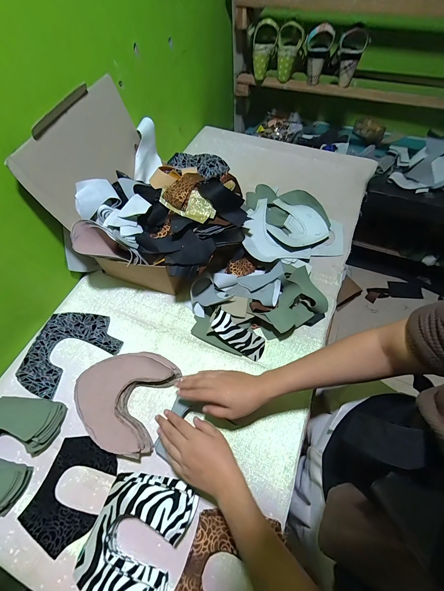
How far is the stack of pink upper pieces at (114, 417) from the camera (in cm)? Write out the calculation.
Edges: (78, 377), (180, 377)
Real span ≈ 19.7 cm
Apparent span = 180 − 78 = 102 px
Focal length ≈ 250 px
Distance from the camera = focal length × real span / apparent span = 250 × 19.7 / 102 = 48.3 cm
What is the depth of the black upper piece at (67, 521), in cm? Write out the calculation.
Edges: (99, 447), (41, 547)
Real span ≈ 19.8 cm
Apparent span = √((99 − 41)² + (547 − 447)²) = 116 px
Distance from the camera = focal length × real span / apparent span = 250 × 19.8 / 116 = 42.7 cm
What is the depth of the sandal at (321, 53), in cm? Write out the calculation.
Edges: (328, 22), (308, 84)
Real span ≈ 20.6 cm
Apparent span = √((328 − 308)² + (84 − 22)²) = 65 px
Distance from the camera = focal length × real span / apparent span = 250 × 20.6 / 65 = 79.2 cm
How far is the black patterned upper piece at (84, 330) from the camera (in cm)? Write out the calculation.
Edges: (17, 380), (108, 317)
Real span ≈ 24.3 cm
Apparent span = √((108 − 17)² + (380 − 317)²) = 111 px
Distance from the camera = focal length × real span / apparent span = 250 × 24.3 / 111 = 54.7 cm
